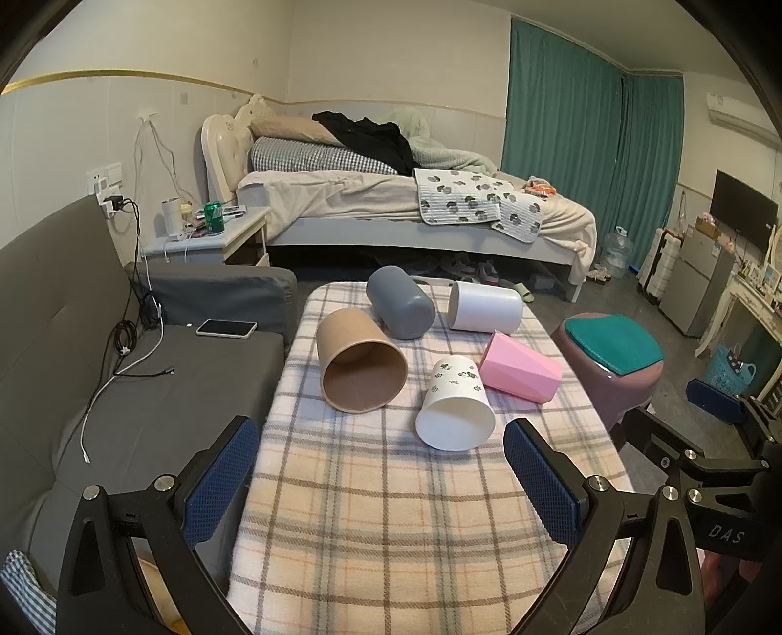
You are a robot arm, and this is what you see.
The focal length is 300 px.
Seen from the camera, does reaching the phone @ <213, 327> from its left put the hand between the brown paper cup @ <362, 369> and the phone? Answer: no
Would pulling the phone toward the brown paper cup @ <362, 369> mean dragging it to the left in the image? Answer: no
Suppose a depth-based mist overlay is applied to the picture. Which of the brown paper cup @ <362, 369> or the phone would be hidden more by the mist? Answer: the phone
